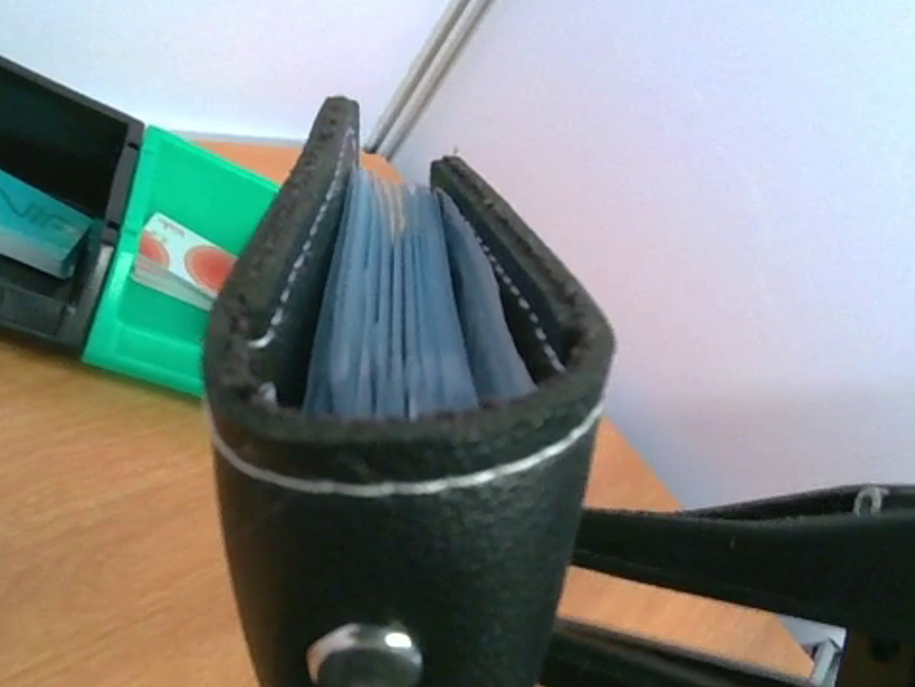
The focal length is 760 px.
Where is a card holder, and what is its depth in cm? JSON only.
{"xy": [402, 466], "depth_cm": 4.2}
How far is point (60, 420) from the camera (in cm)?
41.9
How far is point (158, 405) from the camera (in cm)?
46.4
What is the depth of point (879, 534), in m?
0.088
